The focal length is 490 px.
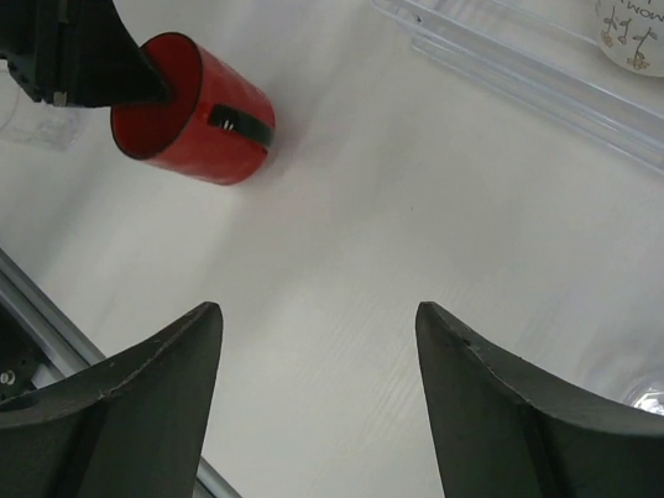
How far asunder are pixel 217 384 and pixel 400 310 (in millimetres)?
162

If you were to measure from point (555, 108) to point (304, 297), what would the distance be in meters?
0.22

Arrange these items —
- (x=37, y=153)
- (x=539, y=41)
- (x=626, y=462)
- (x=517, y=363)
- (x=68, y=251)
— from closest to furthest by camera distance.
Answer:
(x=626, y=462)
(x=517, y=363)
(x=539, y=41)
(x=68, y=251)
(x=37, y=153)

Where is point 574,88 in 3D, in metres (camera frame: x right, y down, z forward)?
(0.162, -0.108, 0.322)

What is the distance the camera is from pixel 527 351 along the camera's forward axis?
30.8 cm

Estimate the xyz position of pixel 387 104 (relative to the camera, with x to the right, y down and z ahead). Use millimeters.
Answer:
(43, -111, 371)

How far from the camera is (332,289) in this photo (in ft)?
1.20

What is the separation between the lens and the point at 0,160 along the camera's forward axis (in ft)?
1.77

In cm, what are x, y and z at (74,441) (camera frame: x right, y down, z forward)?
(-3.3, 2.5, 6.2)

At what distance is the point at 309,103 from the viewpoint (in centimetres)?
39.8

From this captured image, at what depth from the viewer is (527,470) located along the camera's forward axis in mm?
69

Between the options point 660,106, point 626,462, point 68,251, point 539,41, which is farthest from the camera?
point 68,251

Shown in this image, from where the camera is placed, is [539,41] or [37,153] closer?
[539,41]

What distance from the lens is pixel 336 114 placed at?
386mm

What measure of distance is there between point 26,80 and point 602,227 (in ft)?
1.21

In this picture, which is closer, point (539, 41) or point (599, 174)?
point (599, 174)

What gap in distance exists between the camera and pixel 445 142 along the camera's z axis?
0.35 meters

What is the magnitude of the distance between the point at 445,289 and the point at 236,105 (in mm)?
193

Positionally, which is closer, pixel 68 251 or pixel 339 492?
pixel 339 492

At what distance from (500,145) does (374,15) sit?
15.3 cm

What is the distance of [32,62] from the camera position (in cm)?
27.1

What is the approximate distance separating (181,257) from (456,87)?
0.871 ft

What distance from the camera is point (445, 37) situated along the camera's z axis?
360mm
